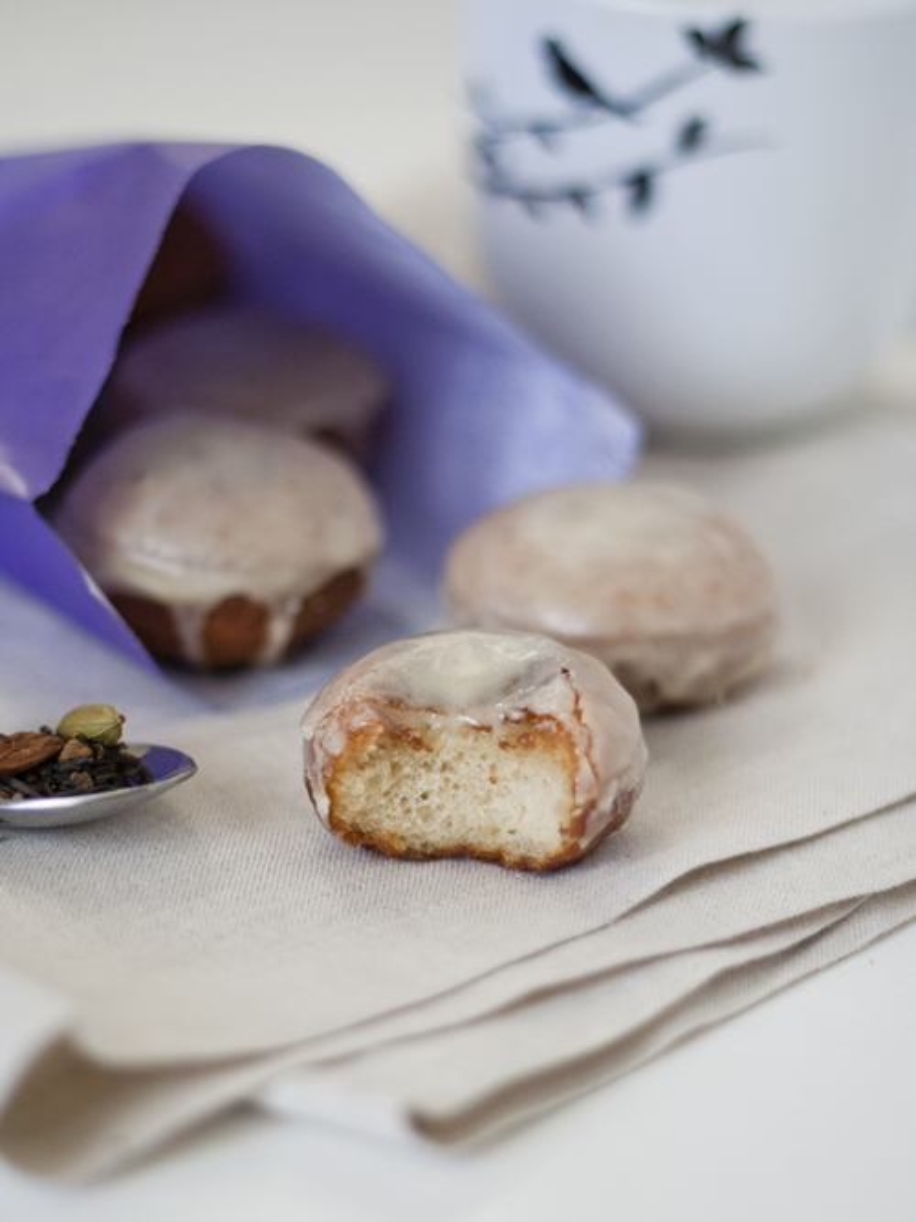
Give me the depth of the round glazed doughnut at <475, 752>. Roughly is fine. Spell it out.
Thirty-three centimetres.
How much farther from the camera is the point at <764, 171> than the point at <171, 957>? Roughly is fine. Spell it out.
Fifteen centimetres.
checking depth order, the point at <550, 512> or the point at <577, 988> nearer the camera?
The point at <577, 988>.
